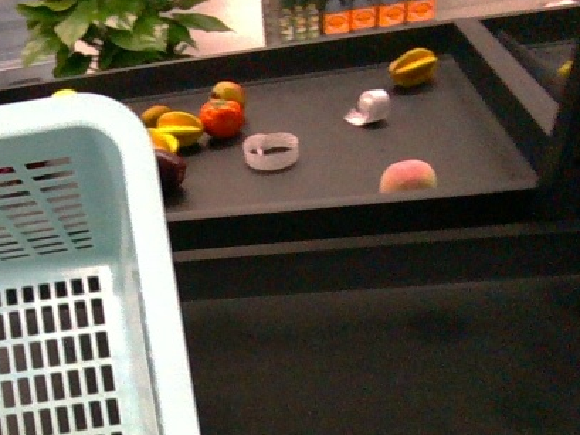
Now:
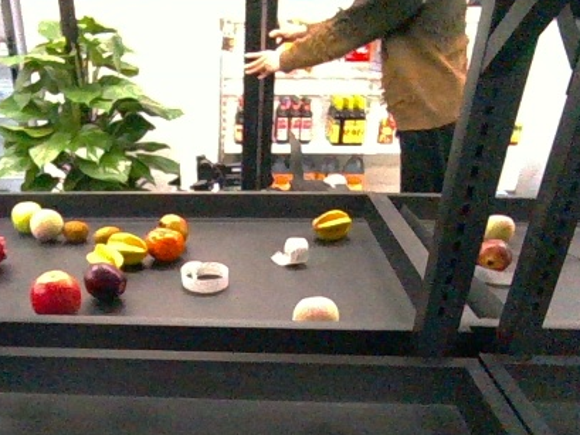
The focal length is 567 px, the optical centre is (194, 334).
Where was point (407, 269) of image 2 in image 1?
[516, 114]
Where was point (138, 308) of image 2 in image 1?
[201, 197]
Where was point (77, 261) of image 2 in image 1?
hidden
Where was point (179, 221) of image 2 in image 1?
[233, 88]
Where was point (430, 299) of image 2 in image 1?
[562, 149]
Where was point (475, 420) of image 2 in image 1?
out of view
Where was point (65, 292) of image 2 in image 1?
hidden
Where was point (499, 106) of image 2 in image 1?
out of view
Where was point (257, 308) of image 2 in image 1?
[336, 181]
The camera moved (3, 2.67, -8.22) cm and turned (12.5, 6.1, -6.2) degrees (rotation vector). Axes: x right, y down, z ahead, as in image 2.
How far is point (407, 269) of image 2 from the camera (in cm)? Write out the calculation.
In image 1: (516, 114)
Lens distortion: small
Corrected for the turn = (516, 114) rotated by (-12.5, -6.1, 6.2) degrees = (440, 283)
Shift in x = 440 - 407 = 33 px
Pixels from centre = 440 - 194 = 246 px
Depth = (focal length * move right - pixels from centre * move ahead) / shift = (567 * 3 - 246 * (-8.22)) / 33 = (1701 - (-2022.12)) / 33 = 3723.12 / 33 = 112.8 cm
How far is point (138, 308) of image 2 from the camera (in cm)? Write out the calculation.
In image 1: (201, 197)
Lens distortion: small
Corrected for the turn = (201, 197) rotated by (-12.5, -6.1, 6.2) degrees = (149, 321)
Shift in y = 321 - 308 = 13 px
Pixels from centre = 321 - 334 = -13 px
Depth = (focal length * move down - pixels from centre * move ahead) / shift = (567 * 2.67 - (-13) * (-8.22)) / 13 = (1513.89 - 106.86) / 13 = 1407.03 / 13 = 108.2 cm
